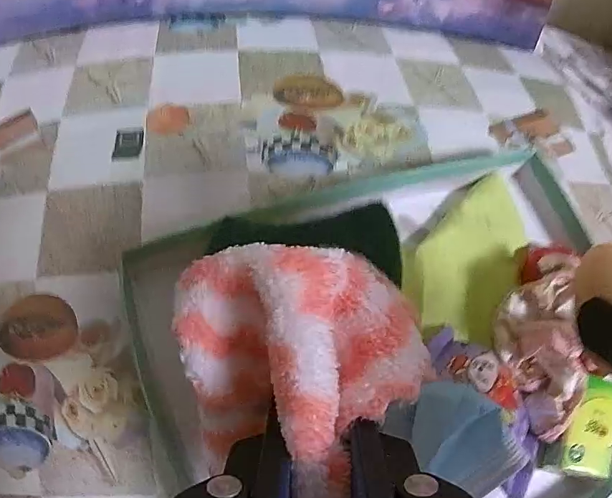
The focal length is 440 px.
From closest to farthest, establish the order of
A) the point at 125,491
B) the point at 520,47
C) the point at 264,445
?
the point at 264,445, the point at 125,491, the point at 520,47

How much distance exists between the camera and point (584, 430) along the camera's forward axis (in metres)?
0.20

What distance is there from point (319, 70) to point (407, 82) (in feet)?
0.24

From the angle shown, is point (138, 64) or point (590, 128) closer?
point (138, 64)

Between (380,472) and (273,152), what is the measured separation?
234mm

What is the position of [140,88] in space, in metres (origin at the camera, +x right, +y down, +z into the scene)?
(-0.121, -0.119, 0.292)

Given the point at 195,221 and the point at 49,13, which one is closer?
the point at 195,221

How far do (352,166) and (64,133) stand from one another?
0.20 m

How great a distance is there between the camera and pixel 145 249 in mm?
209

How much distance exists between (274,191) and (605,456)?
26.5 centimetres

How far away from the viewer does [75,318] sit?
216 millimetres

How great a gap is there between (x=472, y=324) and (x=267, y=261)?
0.603 feet

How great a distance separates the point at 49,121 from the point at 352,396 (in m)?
0.29

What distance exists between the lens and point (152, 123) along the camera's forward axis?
0.28 metres

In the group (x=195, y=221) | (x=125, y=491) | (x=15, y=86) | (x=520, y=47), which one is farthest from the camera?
(x=520, y=47)

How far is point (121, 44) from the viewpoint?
0.31m

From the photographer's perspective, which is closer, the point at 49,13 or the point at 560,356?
the point at 560,356

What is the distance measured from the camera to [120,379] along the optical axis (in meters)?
0.21

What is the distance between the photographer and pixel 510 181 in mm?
307

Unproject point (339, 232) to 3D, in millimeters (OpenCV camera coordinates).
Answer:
(14, -7, 183)

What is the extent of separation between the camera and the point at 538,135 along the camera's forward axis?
1.120 feet

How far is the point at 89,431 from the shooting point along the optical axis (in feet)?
0.63

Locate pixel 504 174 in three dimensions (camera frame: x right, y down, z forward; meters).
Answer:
(0.147, -0.058, 0.300)
